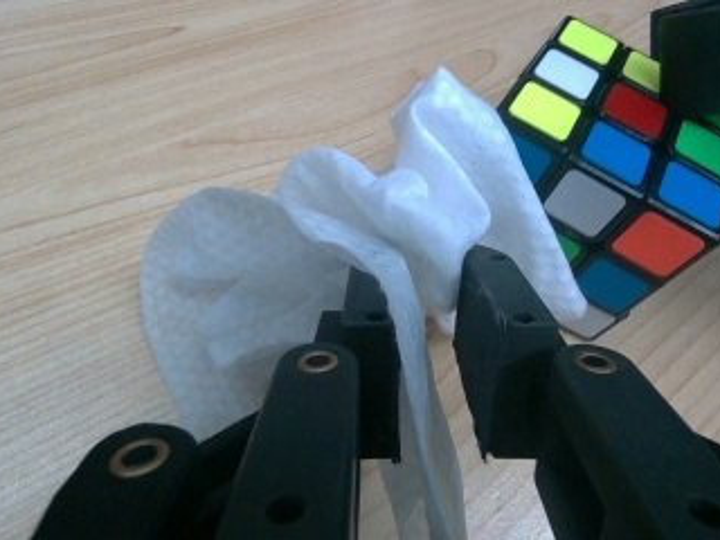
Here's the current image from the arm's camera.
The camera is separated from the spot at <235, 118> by 7in.
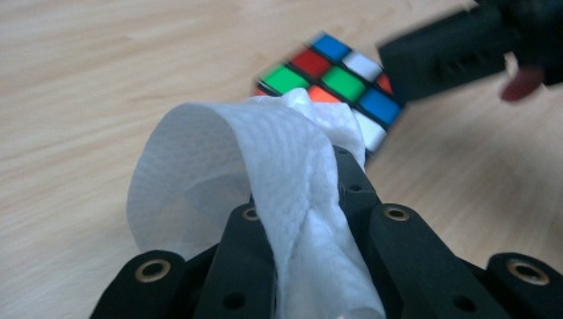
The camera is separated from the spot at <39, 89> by 6in.
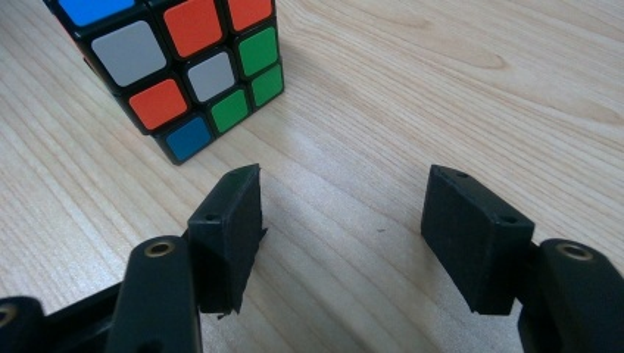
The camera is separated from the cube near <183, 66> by 4in.
